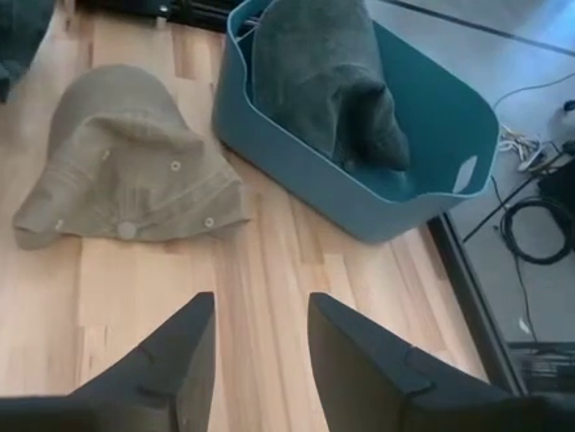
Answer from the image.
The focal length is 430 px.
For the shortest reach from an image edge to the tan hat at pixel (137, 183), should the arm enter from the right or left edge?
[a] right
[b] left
[b] left
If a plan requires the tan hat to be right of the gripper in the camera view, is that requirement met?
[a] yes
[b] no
[b] no
